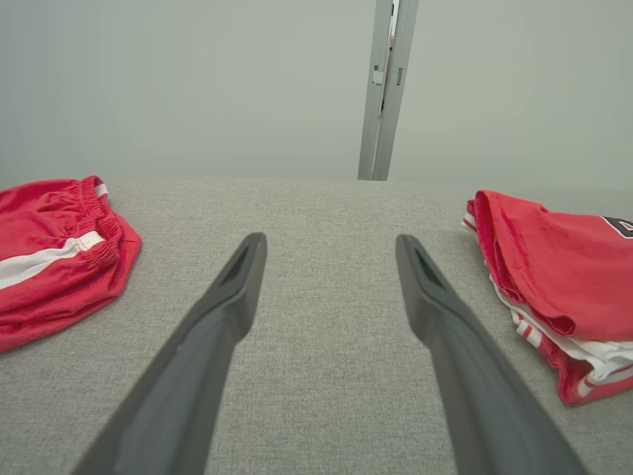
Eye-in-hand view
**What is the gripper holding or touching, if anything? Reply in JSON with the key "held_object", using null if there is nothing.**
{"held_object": null}

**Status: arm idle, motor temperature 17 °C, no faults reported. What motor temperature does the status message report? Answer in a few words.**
17 °C

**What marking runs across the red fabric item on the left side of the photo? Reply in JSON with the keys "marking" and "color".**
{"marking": "stripe", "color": "white"}

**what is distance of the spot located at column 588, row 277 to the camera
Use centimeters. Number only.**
25.5

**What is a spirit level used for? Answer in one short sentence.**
A spirit level is used to check whether a surface is perfectly horizontal or vertical.

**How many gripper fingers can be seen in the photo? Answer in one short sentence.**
Two gripper fingers can be seen.

